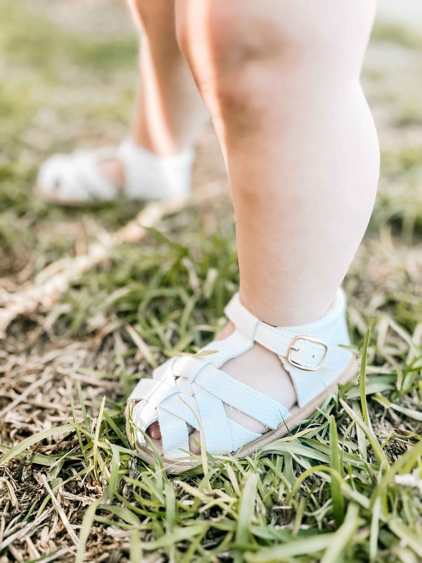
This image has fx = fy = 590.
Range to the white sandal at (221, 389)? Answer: approximately 0.294 m
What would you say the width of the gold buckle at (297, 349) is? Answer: approximately 0.018 m
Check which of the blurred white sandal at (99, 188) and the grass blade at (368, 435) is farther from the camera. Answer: the blurred white sandal
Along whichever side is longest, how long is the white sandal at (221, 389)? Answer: approximately 0.122 m
